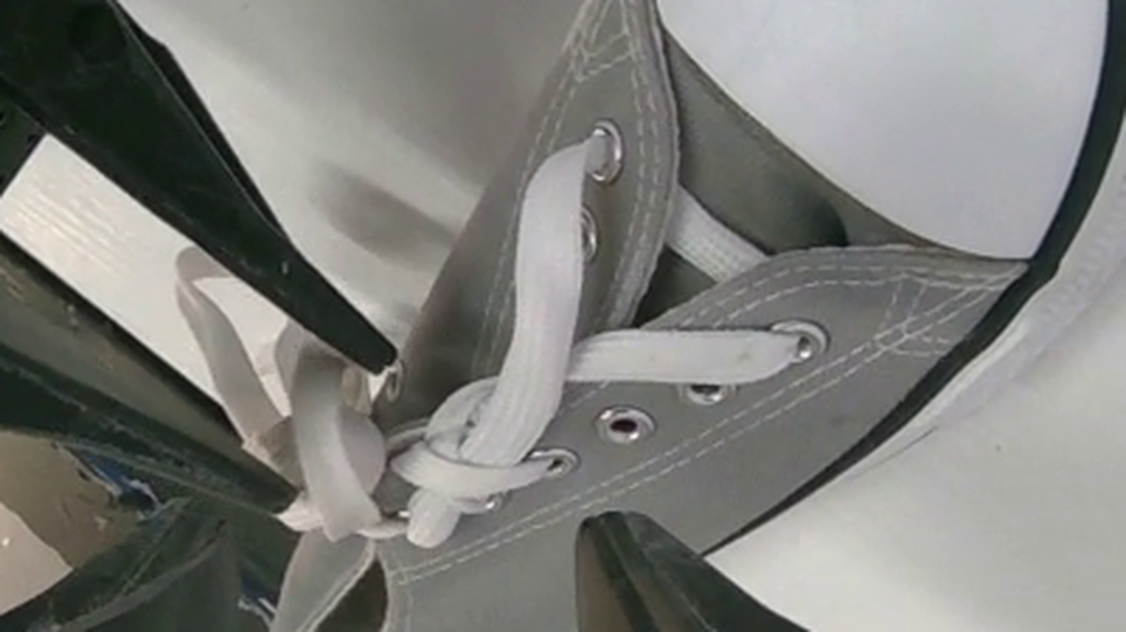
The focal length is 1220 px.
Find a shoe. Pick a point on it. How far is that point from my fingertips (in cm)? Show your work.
Where the fingertips would meet: at (402, 515), depth ≈ 14.9 cm
Shoe: at (815, 203), depth ≈ 17.0 cm
Forward = object depth − fingertip depth = 17.0 − 14.9 = 2.1 cm
Right of the fingertips ≈ 5.8 cm
Down from the fingertips ≈ -4.1 cm
Straight-line distance = √(forward² + right² + down²) = √(2.1² + 5.8² + (-4.1)²) = 7.4 cm
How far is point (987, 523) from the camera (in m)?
0.222
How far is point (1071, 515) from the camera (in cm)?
21.2
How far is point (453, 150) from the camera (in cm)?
26.5
